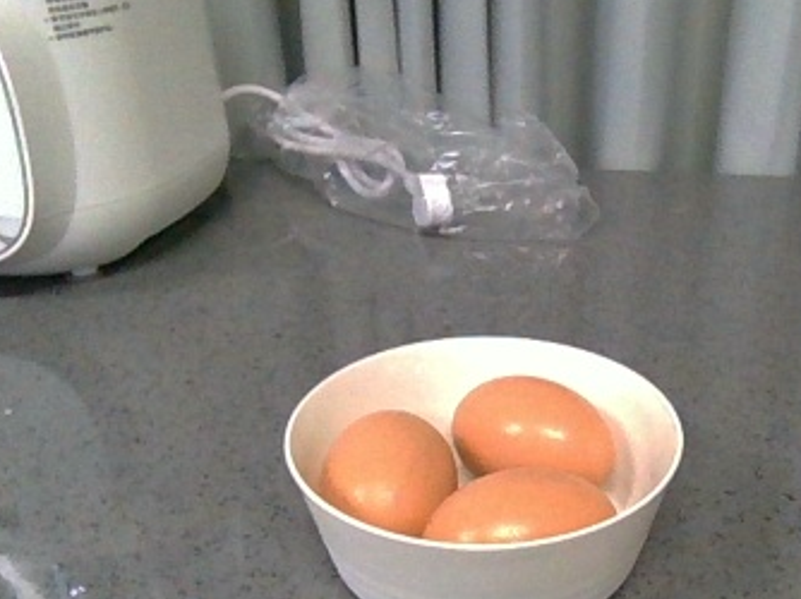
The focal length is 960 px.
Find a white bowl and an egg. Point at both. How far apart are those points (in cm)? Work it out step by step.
White bowl: pixel (454, 590), depth: about 25.1 cm
Egg: pixel (524, 504), depth: about 25.9 cm
Difference across the image: about 2.9 cm
Depth difference = 25.9 - 25.1 = 0.8 cm
Total distance = sqrt(difference across the image^2 + depth difference^2) = sqrt(2.9^2 + 0.8^2) = 3.0 cm
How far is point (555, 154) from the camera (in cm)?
58.0
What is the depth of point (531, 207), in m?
0.56
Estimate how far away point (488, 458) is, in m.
0.31
